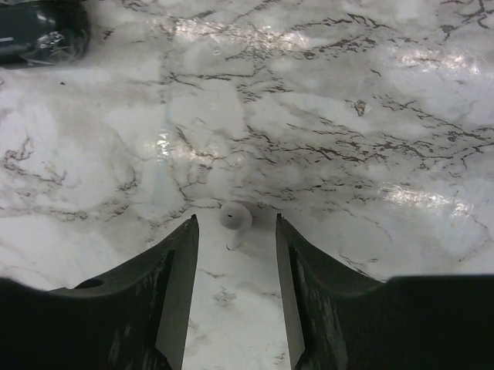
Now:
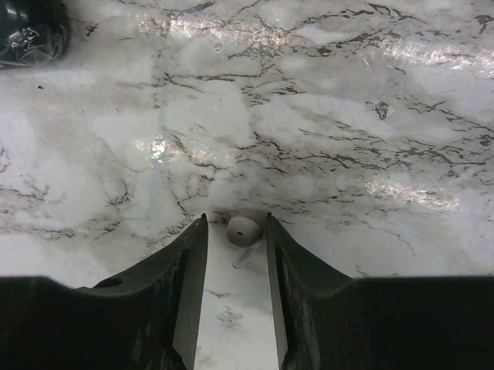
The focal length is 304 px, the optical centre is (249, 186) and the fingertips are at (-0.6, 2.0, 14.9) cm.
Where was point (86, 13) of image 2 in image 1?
[104, 19]
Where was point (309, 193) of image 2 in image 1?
[296, 182]
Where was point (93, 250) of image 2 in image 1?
[103, 231]
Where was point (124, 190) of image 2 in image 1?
[132, 177]
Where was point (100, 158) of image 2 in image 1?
[112, 147]
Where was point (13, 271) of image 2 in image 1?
[32, 250]
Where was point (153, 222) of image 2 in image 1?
[158, 206]
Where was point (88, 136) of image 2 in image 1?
[102, 127]
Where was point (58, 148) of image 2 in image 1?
[75, 138]
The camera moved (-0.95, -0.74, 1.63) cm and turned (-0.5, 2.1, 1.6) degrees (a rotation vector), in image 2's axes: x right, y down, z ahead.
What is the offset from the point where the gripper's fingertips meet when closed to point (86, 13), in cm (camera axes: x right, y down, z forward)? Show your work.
Same point in image 1: (104, 19)
Lens distortion: small
Corrected for the turn = (104, 19) rotated by (0.5, -2.1, -1.6) degrees = (85, 17)
Shift in y = 17 - 13 = 4 px, too small to triangulate
Depth ≈ 13.4 cm
Right of the camera ≈ -7.3 cm
Down from the camera ≈ -7.8 cm
Offset = (right, down, depth) - fingertips = (-7.3, -7.8, 13.4) - (-0.6, 2.0, 14.9) = (-6.7, -9.8, -1.5) cm
Between the fingers? no
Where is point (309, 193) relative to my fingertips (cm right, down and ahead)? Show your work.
Same point in image 1: (296, 182)
Lens distortion: small
Corrected for the turn = (296, 182) rotated by (0.5, -2.1, -1.6) degrees = (284, 178)
Shift in x = 284 - 309 = -25 px
Pixels from centre = 284 - 249 = 35 px
Depth = (focal length * move right - pixels from centre * move ahead) / shift = (304 * (-0.95) - 35 * 1.63) / (-25) = (-288.8 - 57.05) / (-25) = -345.85 / (-25) = 13.8 cm
Right of the camera = (x - centre x) * depth / focal length = (309 - 249) * 13.8 / 304 = 2.7 cm
Down from the camera = (y - centre y) * depth / focal length = (193 - 186) * 13.8 / 304 = 0.3 cm
Offset = (right, down, depth) - fingertips = (2.7, 0.3, 13.8) - (-0.6, 2.0, 14.9) = (3.3, -1.7, -1.1) cm
Between the fingers? no
